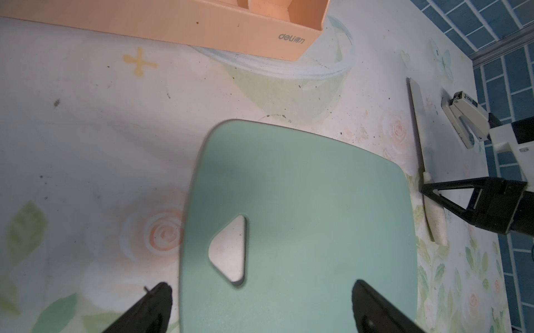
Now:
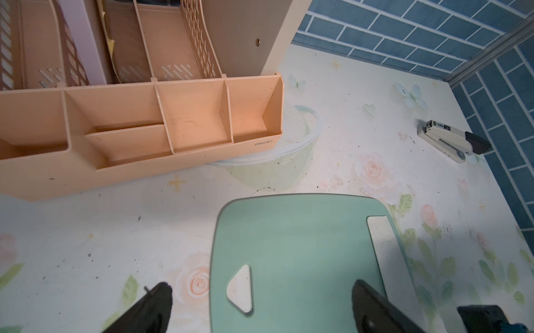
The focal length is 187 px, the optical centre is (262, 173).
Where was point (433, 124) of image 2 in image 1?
[463, 96]
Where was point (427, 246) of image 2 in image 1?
[431, 225]
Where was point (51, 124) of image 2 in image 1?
out of view
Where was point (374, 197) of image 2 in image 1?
[395, 162]
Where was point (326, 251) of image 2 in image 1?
[342, 214]
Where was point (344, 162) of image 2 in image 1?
[373, 112]
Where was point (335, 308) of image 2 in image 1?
[342, 283]
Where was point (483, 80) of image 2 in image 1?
[506, 67]
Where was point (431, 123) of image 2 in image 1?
[461, 94]
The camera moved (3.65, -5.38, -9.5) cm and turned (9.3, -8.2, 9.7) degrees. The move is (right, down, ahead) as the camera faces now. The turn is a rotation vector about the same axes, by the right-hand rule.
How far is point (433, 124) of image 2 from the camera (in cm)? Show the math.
Match in image 1: (463, 96)
Lens distortion: small
Without the rotation = (463, 96) rotated by (-9.3, 8.2, -9.7) degrees = (496, 82)
Shift in x = 496 - 433 = 63 px
Pixels from centre = 496 - 262 = 234 px
Depth = (focal length * move right - pixels from centre * move ahead) / shift = (187 * 3.65 - 234 * (-9.5)) / 63 = (682.55 - (-2223)) / 63 = 2905.55 / 63 = 46.1 cm
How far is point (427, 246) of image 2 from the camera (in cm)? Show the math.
Match in image 1: (431, 225)
Lens distortion: small
Without the rotation = (431, 225) rotated by (-9.3, 8.2, -9.7) degrees = (510, 232)
Shift in x = 510 - 427 = 83 px
Pixels from centre = 510 - 262 = 248 px
Depth = (focal length * move right - pixels from centre * move ahead) / shift = (187 * 3.65 - 248 * (-9.5)) / 83 = (682.55 - (-2356)) / 83 = 3038.55 / 83 = 36.6 cm
